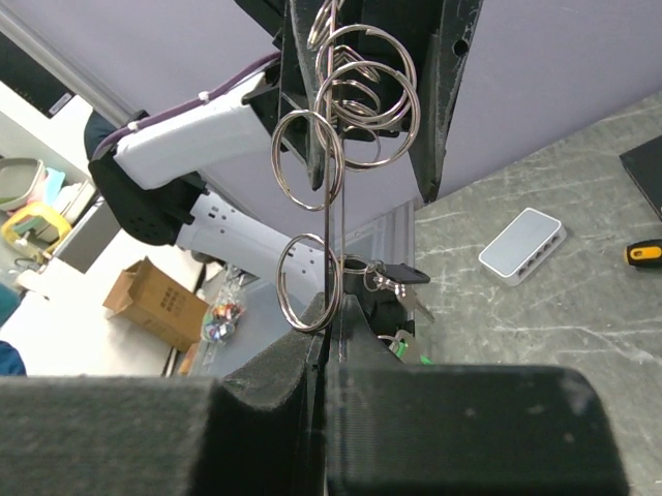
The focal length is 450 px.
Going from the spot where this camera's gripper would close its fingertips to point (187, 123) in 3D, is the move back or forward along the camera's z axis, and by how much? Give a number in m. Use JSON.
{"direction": "forward", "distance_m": 0.268}

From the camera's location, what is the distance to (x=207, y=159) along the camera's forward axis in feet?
1.450

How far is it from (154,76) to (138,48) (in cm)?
4.5

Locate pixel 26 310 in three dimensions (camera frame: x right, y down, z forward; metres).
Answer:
(-1.599, 0.328, 2.432)

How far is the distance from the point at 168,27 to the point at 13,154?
292.2 centimetres

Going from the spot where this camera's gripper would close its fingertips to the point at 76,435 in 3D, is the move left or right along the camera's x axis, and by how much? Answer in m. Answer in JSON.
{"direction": "left", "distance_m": 0.020}

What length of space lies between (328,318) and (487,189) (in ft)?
2.241

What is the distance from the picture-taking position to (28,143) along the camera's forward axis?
288.1cm

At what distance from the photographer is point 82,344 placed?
2.553 meters

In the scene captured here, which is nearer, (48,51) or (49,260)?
(48,51)

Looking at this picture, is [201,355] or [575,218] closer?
[575,218]

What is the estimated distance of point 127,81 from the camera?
28.23 inches

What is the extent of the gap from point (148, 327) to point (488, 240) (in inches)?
101.69

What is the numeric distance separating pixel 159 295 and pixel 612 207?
8.841ft

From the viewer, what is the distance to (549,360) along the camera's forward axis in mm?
483

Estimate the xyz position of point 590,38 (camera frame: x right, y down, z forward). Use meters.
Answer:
(0.365, -0.295, 0.606)

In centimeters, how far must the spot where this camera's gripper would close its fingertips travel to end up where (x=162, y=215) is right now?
41.5

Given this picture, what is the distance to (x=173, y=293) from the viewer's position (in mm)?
2918

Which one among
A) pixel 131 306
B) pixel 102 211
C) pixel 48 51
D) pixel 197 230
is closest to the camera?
pixel 197 230

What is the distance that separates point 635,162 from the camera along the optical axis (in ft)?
1.769

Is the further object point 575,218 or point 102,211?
point 102,211

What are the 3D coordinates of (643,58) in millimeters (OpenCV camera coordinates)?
(449, -273, 613)

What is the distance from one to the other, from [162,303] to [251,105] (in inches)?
104.90

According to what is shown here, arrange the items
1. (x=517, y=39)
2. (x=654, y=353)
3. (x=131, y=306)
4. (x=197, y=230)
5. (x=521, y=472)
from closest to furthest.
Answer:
1. (x=521, y=472)
2. (x=654, y=353)
3. (x=197, y=230)
4. (x=517, y=39)
5. (x=131, y=306)

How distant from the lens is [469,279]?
639 mm

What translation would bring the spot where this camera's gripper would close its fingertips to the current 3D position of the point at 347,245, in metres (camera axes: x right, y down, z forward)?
(0.031, -0.023, 0.763)

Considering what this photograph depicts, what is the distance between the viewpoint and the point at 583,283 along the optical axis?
51.2cm
